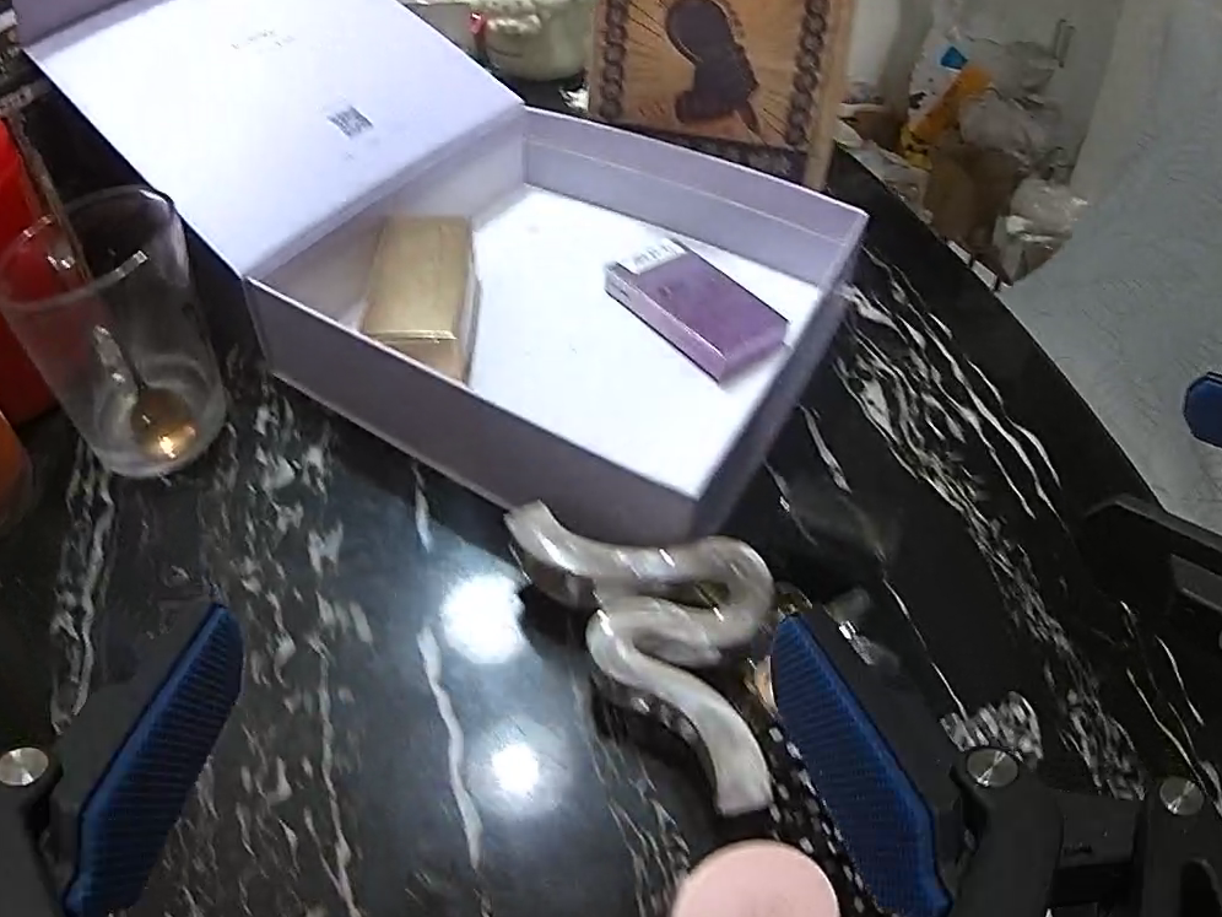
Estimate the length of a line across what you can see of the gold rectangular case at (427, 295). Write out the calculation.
Physical span ~ 5.2 cm
Edges: (366, 289), (477, 301)
Span in pixels = sqrt((477 - 366)**2 + (301 - 289)**2) = 112 px
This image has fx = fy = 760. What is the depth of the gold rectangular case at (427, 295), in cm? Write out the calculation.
Distance = focal length * physical span / span in pixels = 760 * 5.2 / 112 = 35.3 cm
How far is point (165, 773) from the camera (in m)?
0.079
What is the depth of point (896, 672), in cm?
23.9
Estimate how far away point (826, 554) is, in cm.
27.8
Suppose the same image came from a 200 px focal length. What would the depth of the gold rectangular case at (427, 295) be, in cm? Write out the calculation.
Distance = focal length * physical span / span in pixels = 200 * 5.2 / 112 = 9.3 cm
